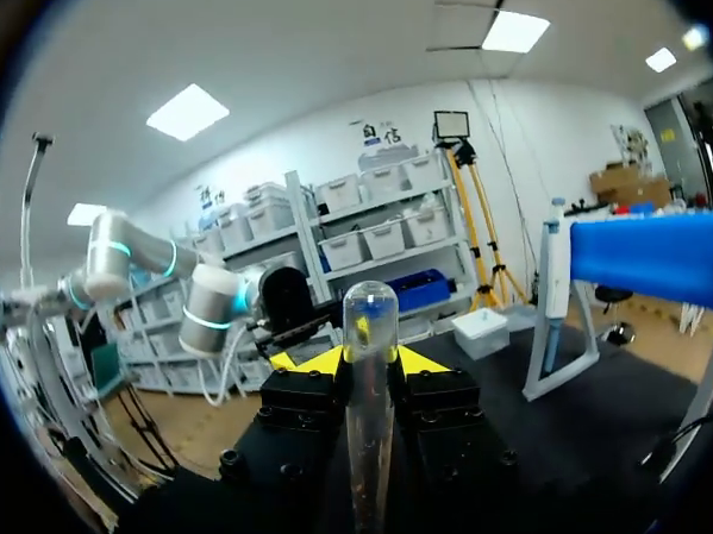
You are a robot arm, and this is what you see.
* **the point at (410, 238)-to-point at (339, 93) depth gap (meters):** 0.3
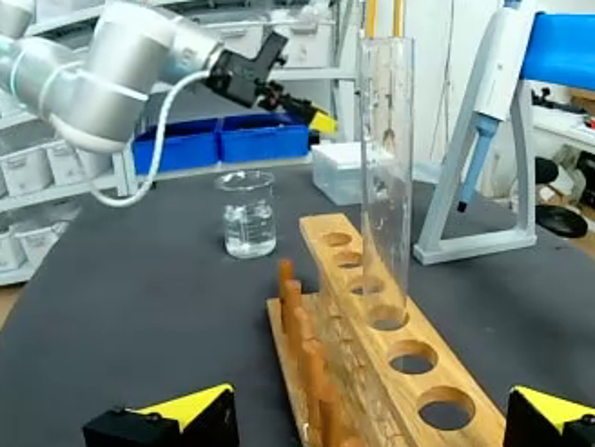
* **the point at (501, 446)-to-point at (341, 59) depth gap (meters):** 2.0
